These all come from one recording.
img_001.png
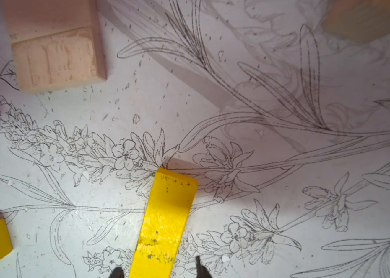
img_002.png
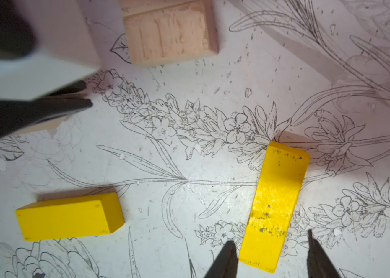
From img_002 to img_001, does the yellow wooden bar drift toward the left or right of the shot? Left
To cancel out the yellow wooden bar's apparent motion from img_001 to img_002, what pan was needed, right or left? Right
